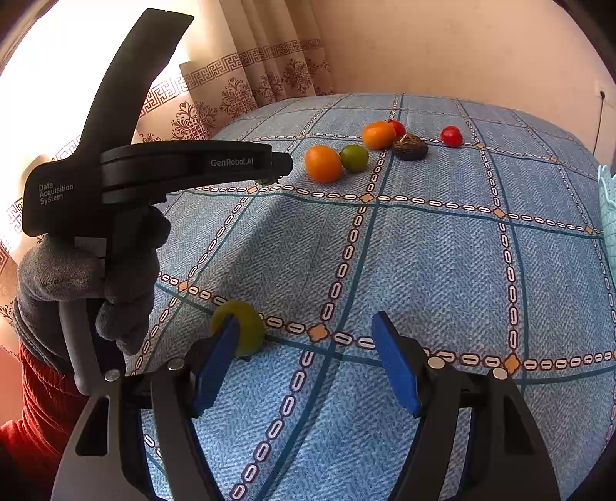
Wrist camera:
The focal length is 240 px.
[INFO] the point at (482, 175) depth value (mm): 186
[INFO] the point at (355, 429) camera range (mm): 96
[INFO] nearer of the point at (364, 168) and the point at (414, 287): point at (414, 287)
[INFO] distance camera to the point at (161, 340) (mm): 156
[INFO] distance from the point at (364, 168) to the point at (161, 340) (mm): 255
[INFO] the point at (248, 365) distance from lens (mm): 135
